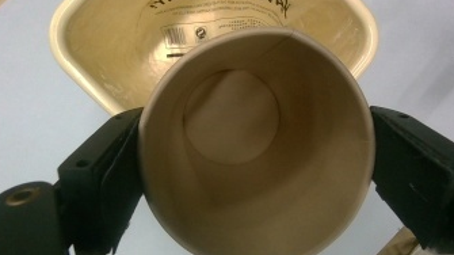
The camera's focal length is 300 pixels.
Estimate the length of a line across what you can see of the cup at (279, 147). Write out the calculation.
True span ~ 6.4 cm
Edges: (138, 147), (373, 147)
Apparent span = 373 - 138 = 235 px
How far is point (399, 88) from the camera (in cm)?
34.8
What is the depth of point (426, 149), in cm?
6.9
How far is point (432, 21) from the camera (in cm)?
34.6
